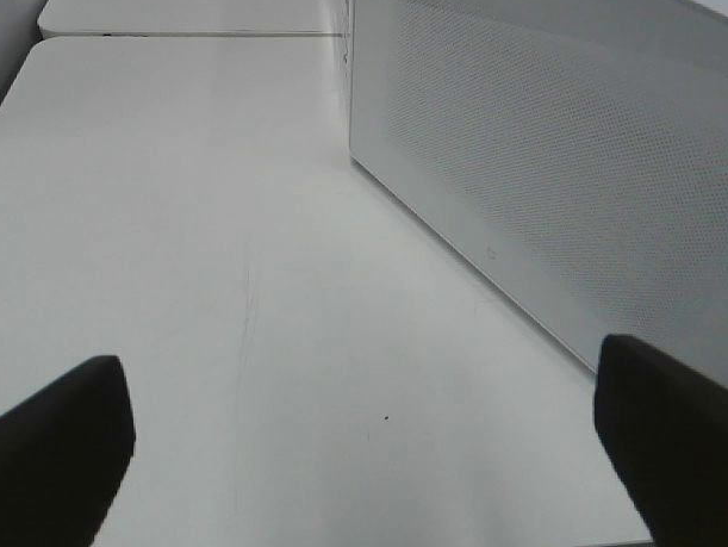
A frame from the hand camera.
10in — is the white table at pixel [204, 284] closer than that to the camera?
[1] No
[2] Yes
1
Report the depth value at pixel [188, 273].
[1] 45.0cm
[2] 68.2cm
1
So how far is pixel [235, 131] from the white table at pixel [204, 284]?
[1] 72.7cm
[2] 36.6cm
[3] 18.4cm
3
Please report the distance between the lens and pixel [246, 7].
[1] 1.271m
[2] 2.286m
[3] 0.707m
3
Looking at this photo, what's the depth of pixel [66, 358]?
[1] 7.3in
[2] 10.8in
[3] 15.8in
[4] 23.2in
3
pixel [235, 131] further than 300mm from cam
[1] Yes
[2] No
1
